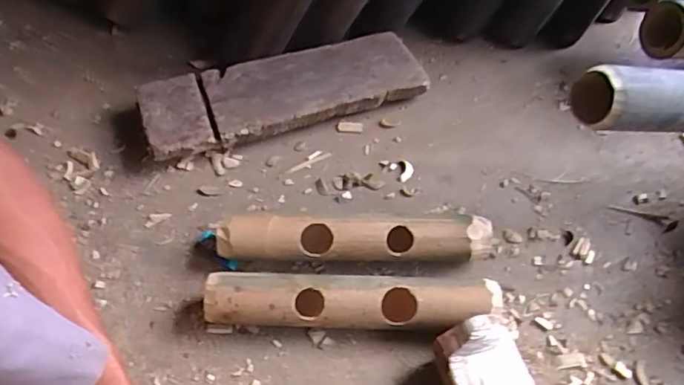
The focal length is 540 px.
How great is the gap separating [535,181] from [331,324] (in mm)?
300

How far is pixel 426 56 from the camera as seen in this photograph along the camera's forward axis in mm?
748

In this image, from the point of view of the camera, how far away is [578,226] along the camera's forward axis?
1.946 feet

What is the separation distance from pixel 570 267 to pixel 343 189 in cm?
25.5

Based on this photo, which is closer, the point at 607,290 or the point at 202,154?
the point at 607,290

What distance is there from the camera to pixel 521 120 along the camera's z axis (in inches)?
26.82

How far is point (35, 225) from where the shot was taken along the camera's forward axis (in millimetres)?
336

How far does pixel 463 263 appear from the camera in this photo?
559 millimetres

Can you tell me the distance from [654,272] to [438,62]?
36.7 cm

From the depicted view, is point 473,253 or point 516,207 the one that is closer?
point 473,253

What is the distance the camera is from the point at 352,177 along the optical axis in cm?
61.6

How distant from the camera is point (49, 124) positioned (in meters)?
0.65

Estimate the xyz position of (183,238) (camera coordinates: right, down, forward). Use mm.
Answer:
(-167, 48, 570)

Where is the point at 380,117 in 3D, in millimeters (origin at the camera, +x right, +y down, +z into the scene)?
(48, -94, 674)

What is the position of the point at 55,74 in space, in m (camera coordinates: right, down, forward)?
(-0.373, -0.153, 0.705)

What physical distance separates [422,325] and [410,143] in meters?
0.25

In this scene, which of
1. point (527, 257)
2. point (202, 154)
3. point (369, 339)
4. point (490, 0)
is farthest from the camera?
point (490, 0)

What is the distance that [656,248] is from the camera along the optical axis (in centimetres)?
58.0

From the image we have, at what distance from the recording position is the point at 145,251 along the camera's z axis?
21.97 inches

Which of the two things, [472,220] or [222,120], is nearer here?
[472,220]

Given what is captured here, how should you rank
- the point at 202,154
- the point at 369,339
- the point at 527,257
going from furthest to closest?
the point at 202,154 > the point at 527,257 > the point at 369,339

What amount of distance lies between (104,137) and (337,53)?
303 millimetres

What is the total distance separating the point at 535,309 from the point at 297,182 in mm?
287
